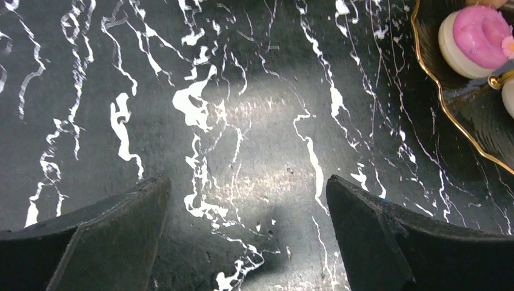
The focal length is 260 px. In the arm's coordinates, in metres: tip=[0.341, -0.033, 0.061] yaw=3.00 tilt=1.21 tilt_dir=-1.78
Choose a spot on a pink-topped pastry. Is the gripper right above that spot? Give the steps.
Pink-topped pastry: pixel (475, 36)
Going straight down, the gripper lands at: (237, 192)
Error right in the picture ~ 0.205 m
Error up in the picture ~ 0.139 m
Picture right, in the arm's axes = (cos(yaw), sin(yaw)) = (cos(3.00), sin(3.00)) = (-0.990, 0.141)
Picture up, in the arm's axes = (-sin(yaw), cos(yaw)) = (-0.141, -0.990)
Move = error right * picture right + error up * picture up = 0.205 * (-0.990, 0.141) + 0.139 * (-0.141, -0.990) = (-0.223, -0.109) m
Goal = tip + move = (0.341, -0.033) + (-0.223, -0.109) = (0.118, -0.142) m
Distance to move = sqrt((-0.223)**2 + (-0.109)**2) = 0.248 m
Lined up (within 0.02 m)? 0.248 >= 0.02, so no
